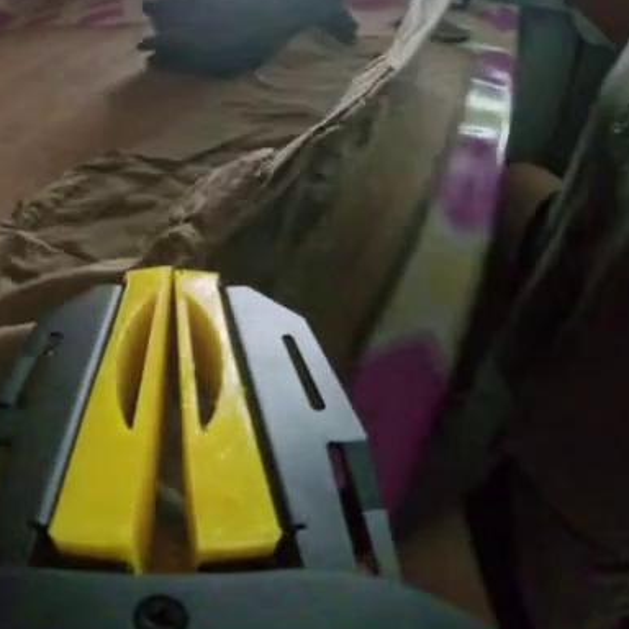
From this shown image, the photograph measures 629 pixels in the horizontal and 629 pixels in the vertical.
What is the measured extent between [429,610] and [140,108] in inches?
34.71

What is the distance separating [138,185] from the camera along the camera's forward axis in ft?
1.837

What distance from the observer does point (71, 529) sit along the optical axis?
0.058m

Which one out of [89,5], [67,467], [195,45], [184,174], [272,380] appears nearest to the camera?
[67,467]

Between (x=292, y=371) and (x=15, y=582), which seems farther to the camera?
(x=292, y=371)

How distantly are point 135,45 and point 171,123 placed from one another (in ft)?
1.723

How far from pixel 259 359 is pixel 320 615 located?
0.051m

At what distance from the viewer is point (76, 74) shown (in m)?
0.903

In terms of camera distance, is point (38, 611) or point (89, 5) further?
point (89, 5)

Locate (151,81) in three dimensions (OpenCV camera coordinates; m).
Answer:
(-0.320, -0.489, 0.844)

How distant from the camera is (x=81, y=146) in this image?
67.7 centimetres

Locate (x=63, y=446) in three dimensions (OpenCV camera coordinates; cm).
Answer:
(-4.0, 2.3, 6.7)

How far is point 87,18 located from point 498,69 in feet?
4.315

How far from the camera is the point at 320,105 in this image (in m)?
0.703

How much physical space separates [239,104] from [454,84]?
405mm

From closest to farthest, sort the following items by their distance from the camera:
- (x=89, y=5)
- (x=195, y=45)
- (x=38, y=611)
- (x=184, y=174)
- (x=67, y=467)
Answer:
(x=38, y=611)
(x=67, y=467)
(x=184, y=174)
(x=195, y=45)
(x=89, y=5)

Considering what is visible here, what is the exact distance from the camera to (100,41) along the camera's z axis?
105.7 centimetres

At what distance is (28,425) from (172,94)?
87.4 centimetres

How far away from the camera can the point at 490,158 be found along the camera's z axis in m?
0.634

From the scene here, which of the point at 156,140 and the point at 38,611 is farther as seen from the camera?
the point at 156,140

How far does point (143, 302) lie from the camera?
10.2 centimetres

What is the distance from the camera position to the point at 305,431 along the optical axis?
8.2 cm

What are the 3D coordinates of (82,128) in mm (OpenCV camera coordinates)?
(-408, -340, 720)
